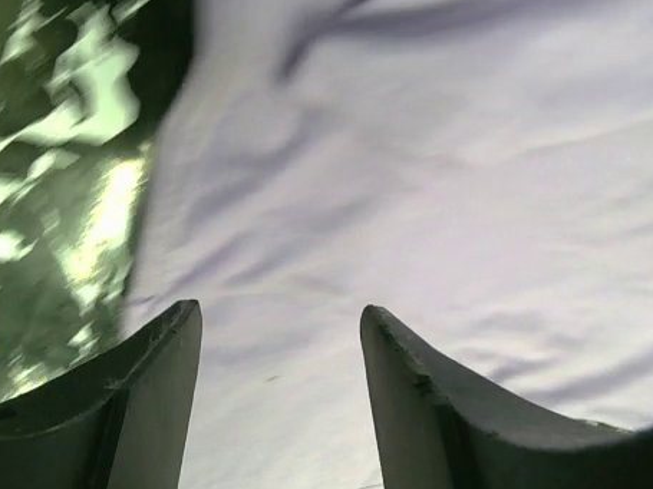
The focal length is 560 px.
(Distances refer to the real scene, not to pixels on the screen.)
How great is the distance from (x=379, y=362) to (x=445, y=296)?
0.511ft

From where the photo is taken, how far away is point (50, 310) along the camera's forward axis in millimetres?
199

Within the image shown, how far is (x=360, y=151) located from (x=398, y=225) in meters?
0.042

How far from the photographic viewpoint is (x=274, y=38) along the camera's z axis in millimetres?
183

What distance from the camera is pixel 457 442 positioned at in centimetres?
7.2

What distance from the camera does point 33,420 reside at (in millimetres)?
68

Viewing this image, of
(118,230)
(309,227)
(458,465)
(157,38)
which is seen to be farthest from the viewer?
(309,227)

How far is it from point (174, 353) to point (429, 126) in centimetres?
14.8

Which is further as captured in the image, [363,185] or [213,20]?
[363,185]

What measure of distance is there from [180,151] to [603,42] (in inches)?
6.90

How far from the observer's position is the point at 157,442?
10.2cm

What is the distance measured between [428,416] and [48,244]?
0.152 m

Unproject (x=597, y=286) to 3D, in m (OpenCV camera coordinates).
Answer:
(0.152, 0.023, 0.323)

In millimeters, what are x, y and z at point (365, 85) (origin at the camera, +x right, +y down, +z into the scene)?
(14, -58, 203)

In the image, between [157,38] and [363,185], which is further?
[363,185]

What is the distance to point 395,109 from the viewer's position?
0.700ft

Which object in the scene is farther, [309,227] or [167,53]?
[309,227]

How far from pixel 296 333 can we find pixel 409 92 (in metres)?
0.114

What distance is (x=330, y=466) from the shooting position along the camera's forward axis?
0.313 m

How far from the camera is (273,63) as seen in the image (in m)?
0.186

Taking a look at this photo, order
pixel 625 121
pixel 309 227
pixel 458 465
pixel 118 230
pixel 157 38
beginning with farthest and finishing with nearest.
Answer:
pixel 625 121
pixel 309 227
pixel 118 230
pixel 157 38
pixel 458 465

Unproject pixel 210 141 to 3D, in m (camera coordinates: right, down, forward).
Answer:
(-0.040, -0.036, 0.191)

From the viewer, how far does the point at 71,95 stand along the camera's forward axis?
0.166 m
